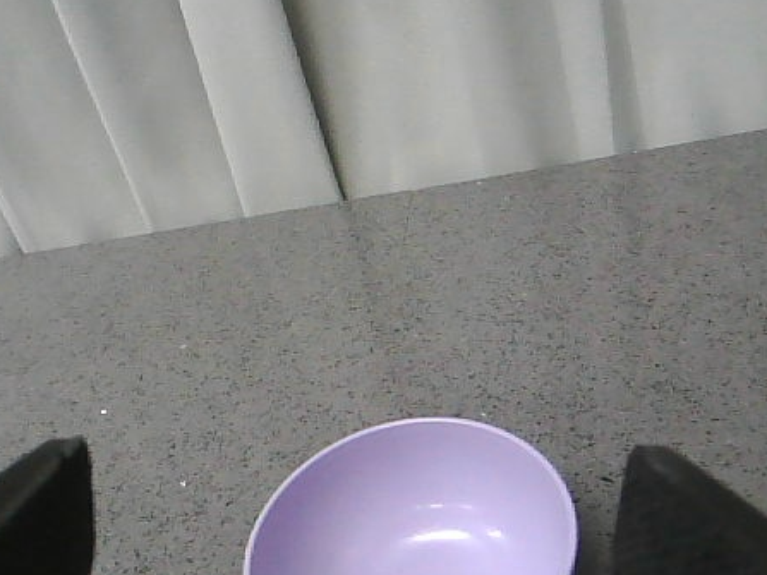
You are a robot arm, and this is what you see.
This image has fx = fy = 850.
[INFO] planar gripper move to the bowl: right by 2 centimeters / down by 18 centimeters
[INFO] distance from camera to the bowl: 38 centimeters
